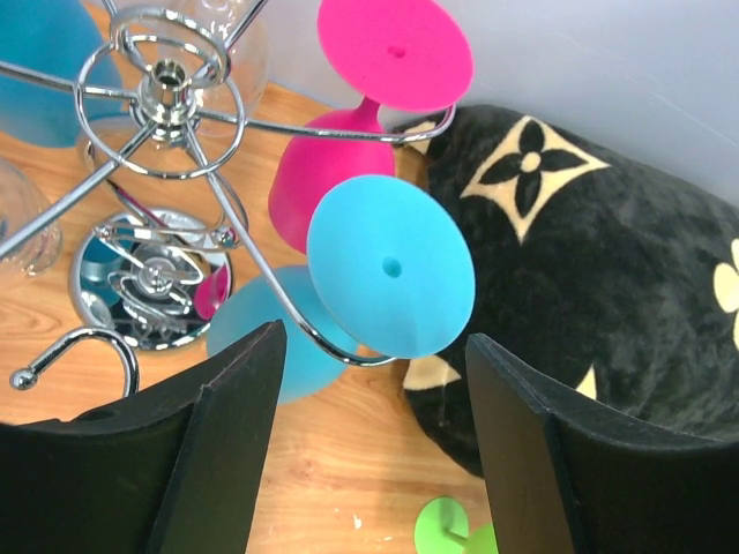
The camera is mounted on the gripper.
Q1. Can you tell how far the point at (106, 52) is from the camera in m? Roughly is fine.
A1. About 0.15 m

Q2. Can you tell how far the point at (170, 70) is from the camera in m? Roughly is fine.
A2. About 0.15 m

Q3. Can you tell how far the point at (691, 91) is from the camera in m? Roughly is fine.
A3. About 0.48 m

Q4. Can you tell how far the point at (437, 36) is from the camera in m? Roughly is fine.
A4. About 0.21 m

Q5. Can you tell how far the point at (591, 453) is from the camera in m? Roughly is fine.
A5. About 0.06 m

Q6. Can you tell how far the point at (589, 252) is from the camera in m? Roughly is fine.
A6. About 0.43 m

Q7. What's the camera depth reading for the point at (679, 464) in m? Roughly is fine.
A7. About 0.05 m

